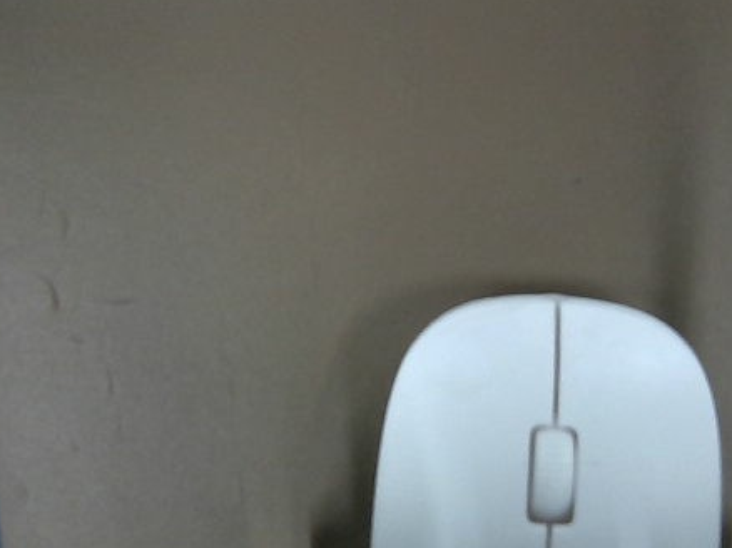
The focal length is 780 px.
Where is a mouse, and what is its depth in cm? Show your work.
Position in the image: (545, 545)
Edge pixels: (375, 502), (721, 502)
Span in pixels = 721 - 375 = 346 px
True span ~ 5.8 cm
Depth = focal length * true span / span in pixels = 780 * 5.8 / 346 = 13.1 cm
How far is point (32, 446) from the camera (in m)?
0.15
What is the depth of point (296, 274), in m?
0.14
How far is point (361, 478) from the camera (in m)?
0.15
